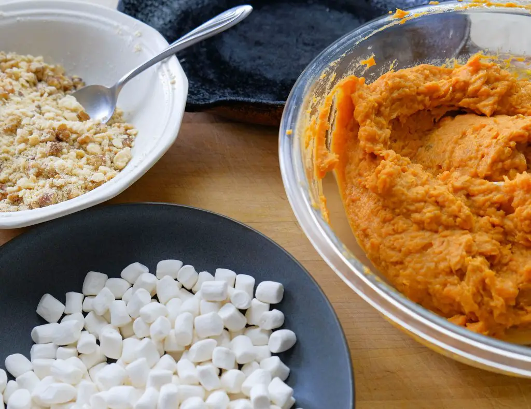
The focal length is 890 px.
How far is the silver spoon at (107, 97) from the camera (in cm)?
54.1
